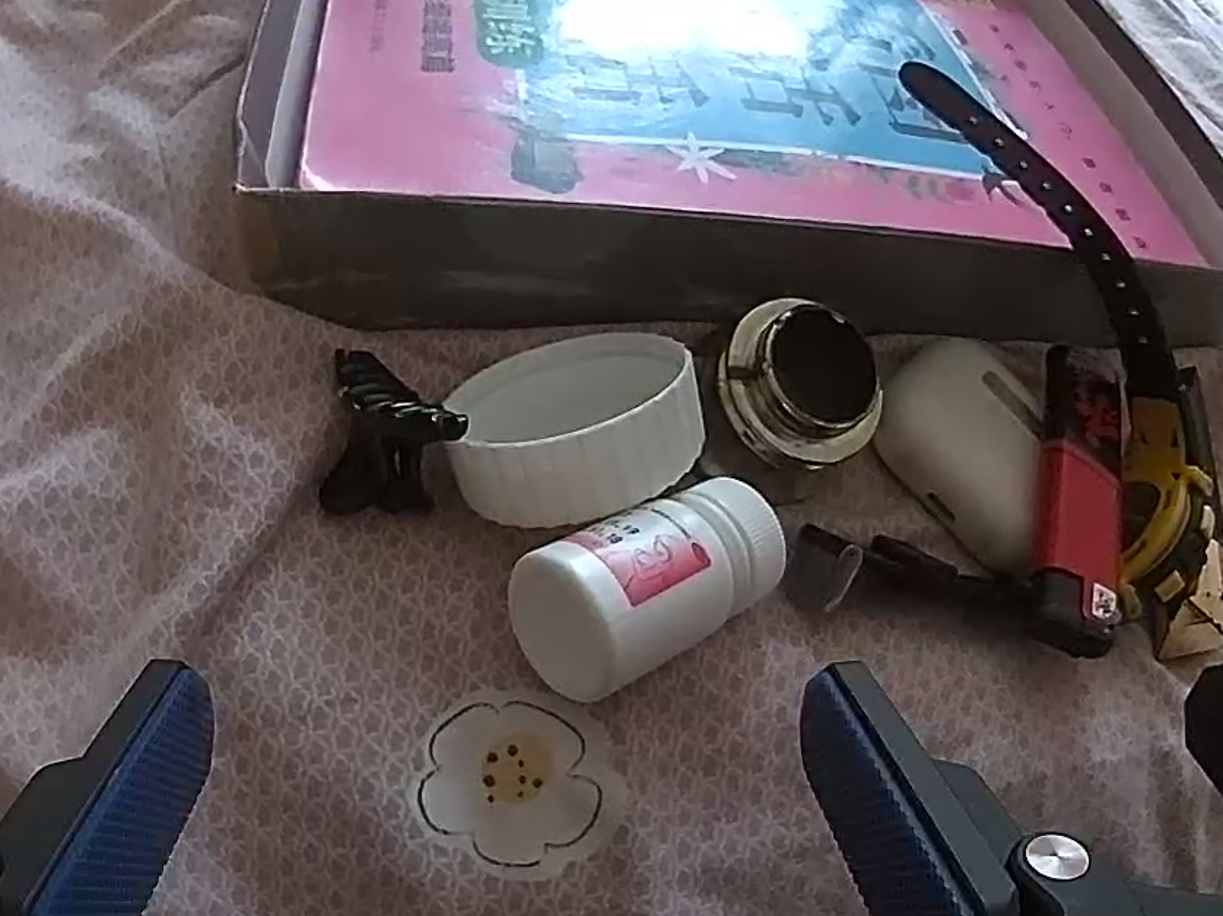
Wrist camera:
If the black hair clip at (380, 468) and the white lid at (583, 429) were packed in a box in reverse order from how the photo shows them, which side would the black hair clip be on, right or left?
Right
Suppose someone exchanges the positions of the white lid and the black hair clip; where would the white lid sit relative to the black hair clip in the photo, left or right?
Left
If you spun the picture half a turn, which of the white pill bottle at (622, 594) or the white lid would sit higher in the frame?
The white pill bottle
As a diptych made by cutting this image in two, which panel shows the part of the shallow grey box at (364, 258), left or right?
Left
